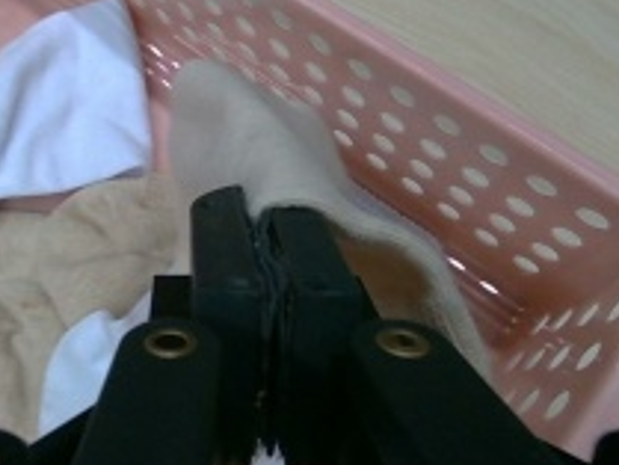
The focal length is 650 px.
is there a beige fabric sock here
Answer yes or no.

Yes.

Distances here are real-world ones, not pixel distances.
What's the as-the-crow-flies distance from the spot at pixel column 19, row 7 to the spot at pixel column 102, row 108?

7.8 centimeters.

